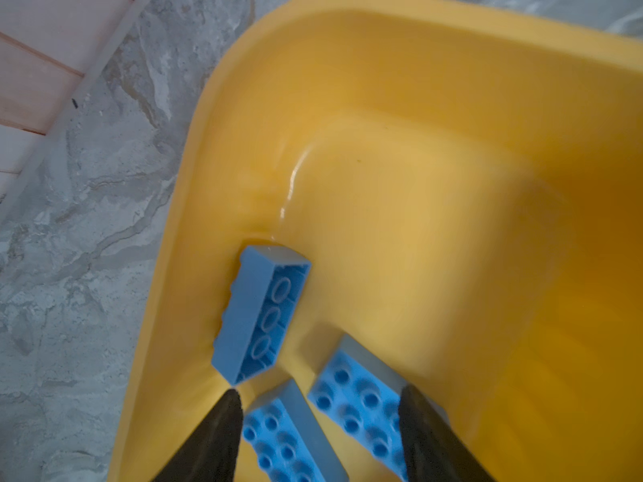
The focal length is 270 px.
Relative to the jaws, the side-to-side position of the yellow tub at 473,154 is 2.7 inches right.
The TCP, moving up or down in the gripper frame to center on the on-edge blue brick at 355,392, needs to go 1.0 inches down.
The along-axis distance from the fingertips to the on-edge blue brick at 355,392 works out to 1.0 inches.
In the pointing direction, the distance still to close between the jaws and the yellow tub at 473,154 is 2.4 inches.
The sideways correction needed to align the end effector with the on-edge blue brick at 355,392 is 0.7 inches right.
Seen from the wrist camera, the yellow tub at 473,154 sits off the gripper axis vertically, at 2.7 inches up.
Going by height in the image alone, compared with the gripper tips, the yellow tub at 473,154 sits higher.
